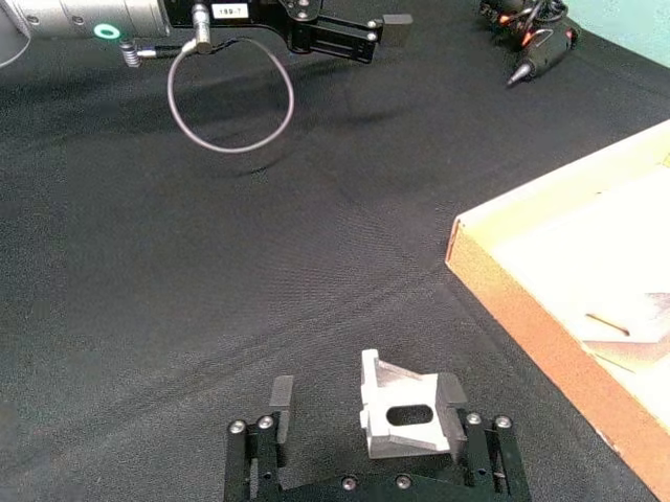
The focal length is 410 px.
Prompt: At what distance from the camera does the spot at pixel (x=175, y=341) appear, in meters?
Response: 0.223 m, roughly.

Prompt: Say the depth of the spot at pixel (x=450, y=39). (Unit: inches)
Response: Roughly 17.3 in from the viewpoint.

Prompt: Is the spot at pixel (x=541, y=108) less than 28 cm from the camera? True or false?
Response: False

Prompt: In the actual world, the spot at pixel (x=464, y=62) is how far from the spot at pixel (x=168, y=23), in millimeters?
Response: Roughly 286 mm in a straight line.

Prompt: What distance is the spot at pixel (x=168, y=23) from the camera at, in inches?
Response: Somewhere near 9.7 in.

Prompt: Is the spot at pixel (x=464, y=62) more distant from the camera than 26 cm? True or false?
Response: True

